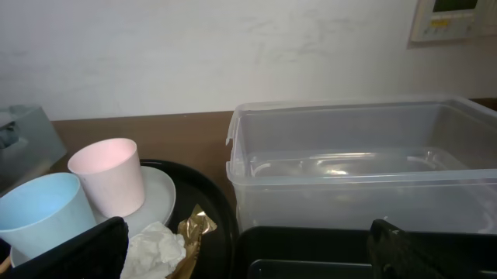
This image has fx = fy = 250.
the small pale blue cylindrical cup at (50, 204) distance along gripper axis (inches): 5.4
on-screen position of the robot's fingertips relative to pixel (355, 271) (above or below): above
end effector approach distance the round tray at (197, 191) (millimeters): 222
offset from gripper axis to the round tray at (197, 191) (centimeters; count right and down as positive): (-7.0, 14.5)
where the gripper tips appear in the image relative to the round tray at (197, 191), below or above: below
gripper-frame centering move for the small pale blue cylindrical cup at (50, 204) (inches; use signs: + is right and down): (-8.2, 4.0)
